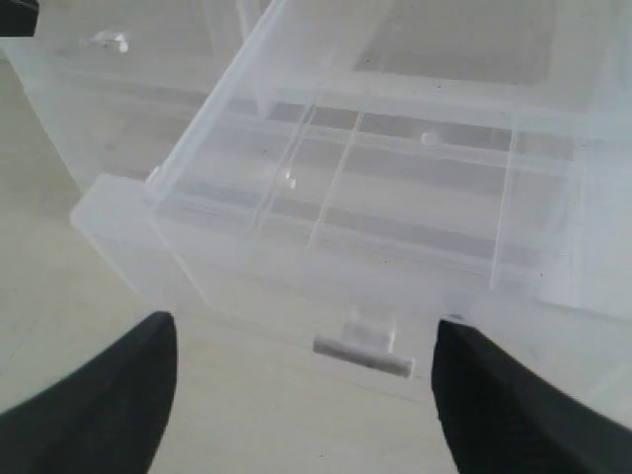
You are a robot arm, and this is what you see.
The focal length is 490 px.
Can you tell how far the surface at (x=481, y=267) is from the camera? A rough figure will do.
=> It's about 29 centimeters away.
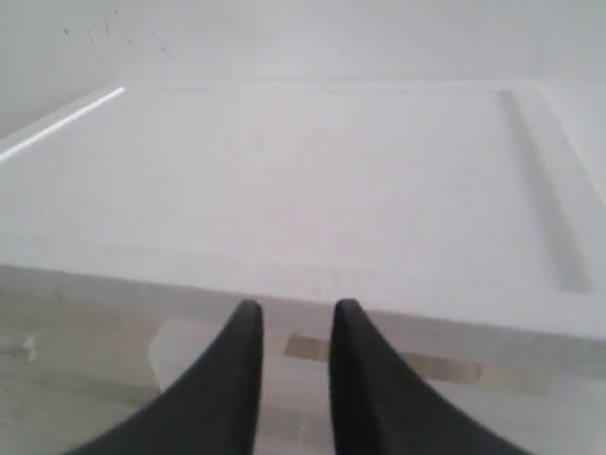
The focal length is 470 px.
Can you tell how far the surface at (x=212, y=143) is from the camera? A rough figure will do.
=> It's about 30 centimeters away.
